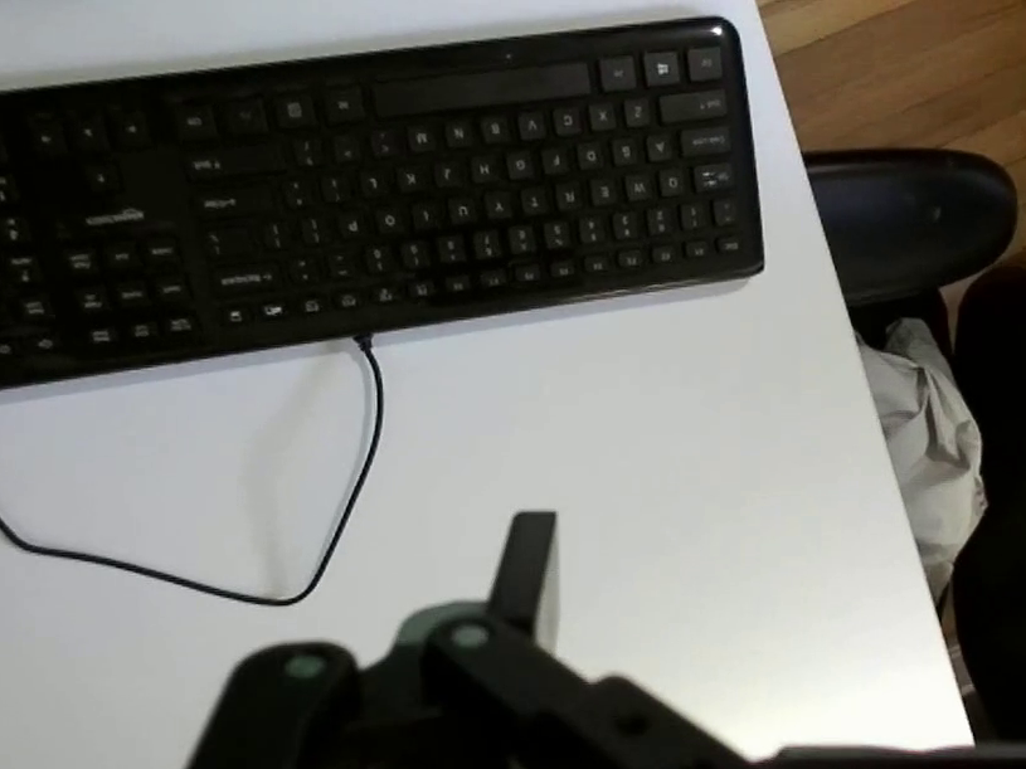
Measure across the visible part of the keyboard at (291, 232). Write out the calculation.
True size ≈ 13.8 cm
Edge pixels: (273, 64), (304, 342)
Size in pixels = √((304 − 273)² + (342 − 64)²) = 280 px
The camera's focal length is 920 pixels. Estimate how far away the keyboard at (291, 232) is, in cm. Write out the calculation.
Depth = focal length × true size ÷ size in pixels = 920 × 13.8 ÷ 280 = 45.3 cm
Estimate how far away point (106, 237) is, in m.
0.46
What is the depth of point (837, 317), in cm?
55.8
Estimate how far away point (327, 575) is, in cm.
54.4
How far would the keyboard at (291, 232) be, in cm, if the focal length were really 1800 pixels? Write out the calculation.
Depth = focal length × true size ÷ size in pixels = 1800 × 13.8 ÷ 280 = 88.7 cm
